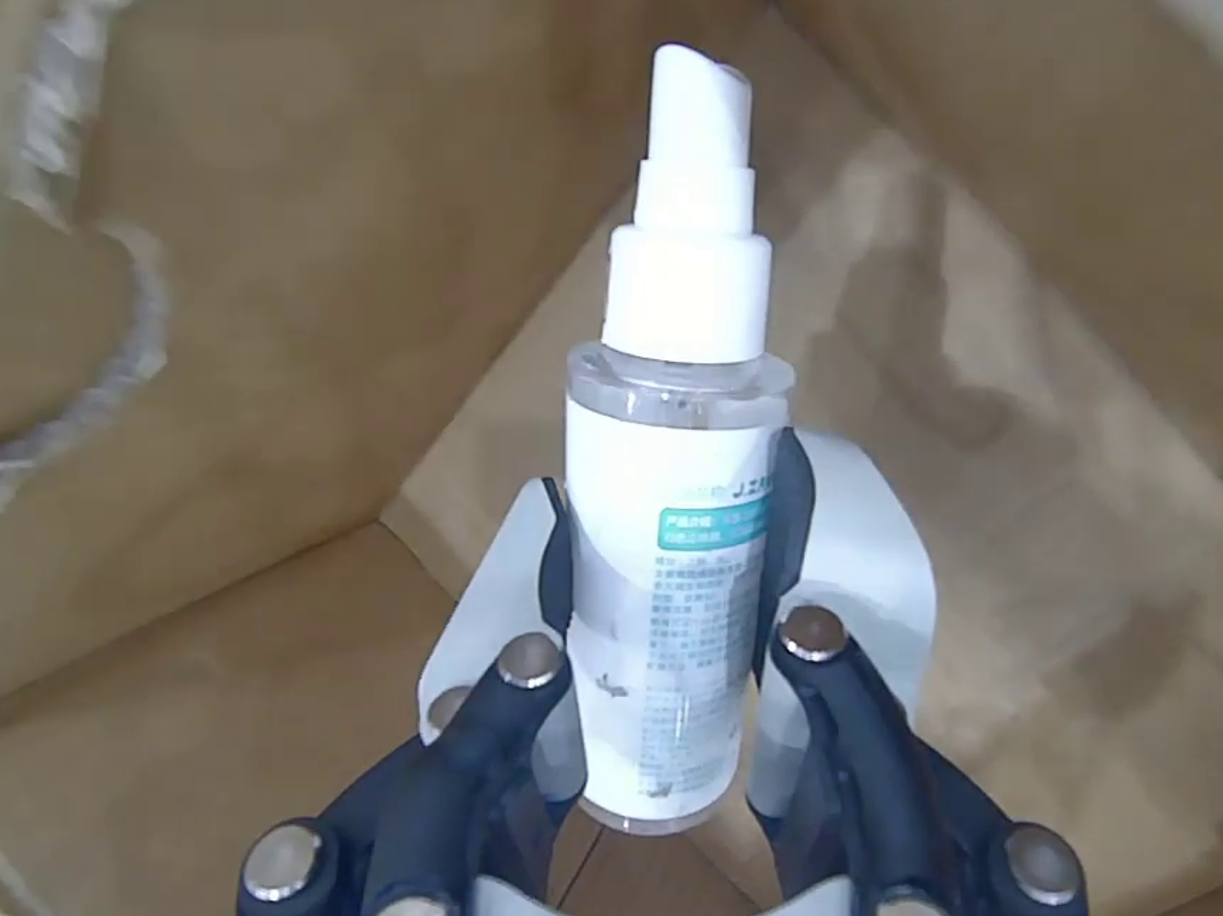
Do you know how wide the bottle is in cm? 3.3 cm
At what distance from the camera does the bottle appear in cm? 10.1 cm
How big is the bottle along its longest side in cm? 12.9 cm
